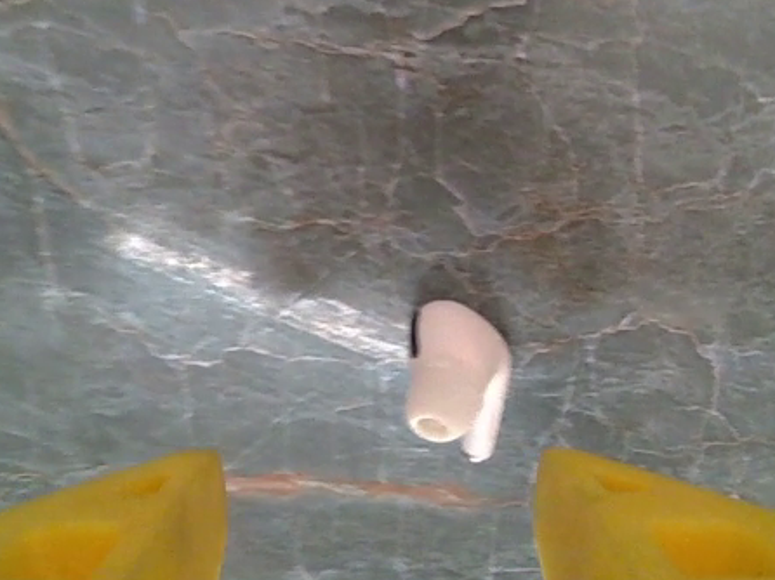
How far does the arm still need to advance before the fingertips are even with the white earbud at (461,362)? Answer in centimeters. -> Something like 1.9cm.
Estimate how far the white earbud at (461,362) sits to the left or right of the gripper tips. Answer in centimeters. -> 1.3cm right, approximately.
